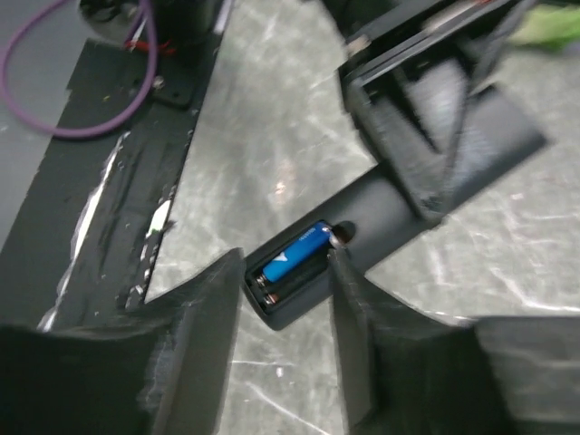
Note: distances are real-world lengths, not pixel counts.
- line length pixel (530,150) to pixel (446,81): 57mm
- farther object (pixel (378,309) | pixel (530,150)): pixel (530,150)
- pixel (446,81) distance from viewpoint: 189mm
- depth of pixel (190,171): 365mm
